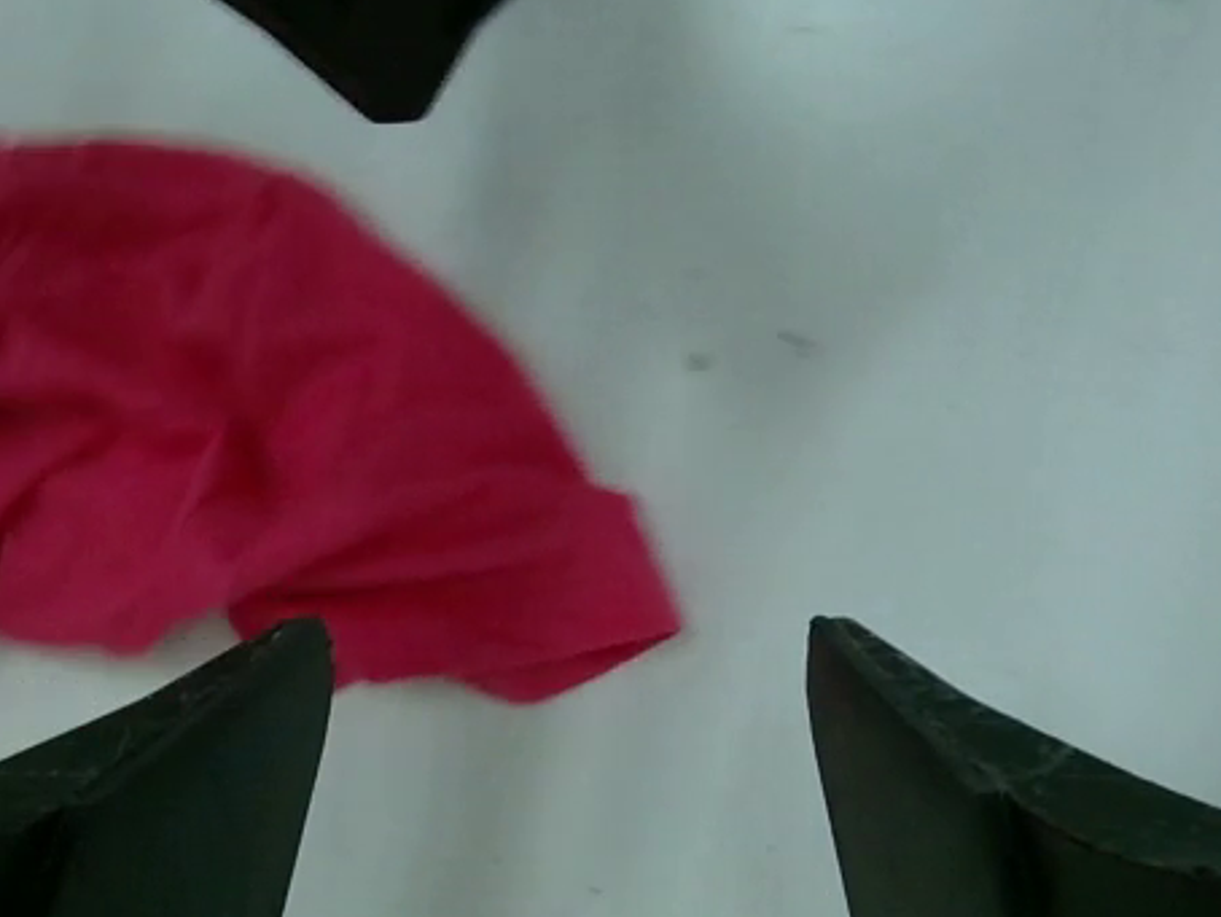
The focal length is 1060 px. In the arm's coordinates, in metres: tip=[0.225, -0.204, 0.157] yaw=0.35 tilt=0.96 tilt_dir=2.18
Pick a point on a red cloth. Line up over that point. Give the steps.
Red cloth: pixel (76, 391)
Going straight down, the gripper lands at: (768, 596)
Error right in the image ~ -0.207 m
Error up in the image ~ 0.062 m
Image right, in the arm's axes = (cos(yaw), sin(yaw)) = (cos(0.35), sin(0.35)) = (0.939, 0.343)
Image up, in the arm's axes = (-sin(yaw), cos(yaw)) = (-0.343, 0.939)
Move = error right * image right + error up * image up = -0.207 * (0.939, 0.343) + 0.062 * (-0.343, 0.939) = (-0.216, -0.013) m
Target = tip + move = (0.225, -0.204) + (-0.216, -0.013) = (0.009, -0.217) m
Distance to move = sqrt((-0.216)**2 + (-0.013)**2) = 0.216 m
Lined up before moving (within 0.02 m)? 0.216 >= 0.02, so no
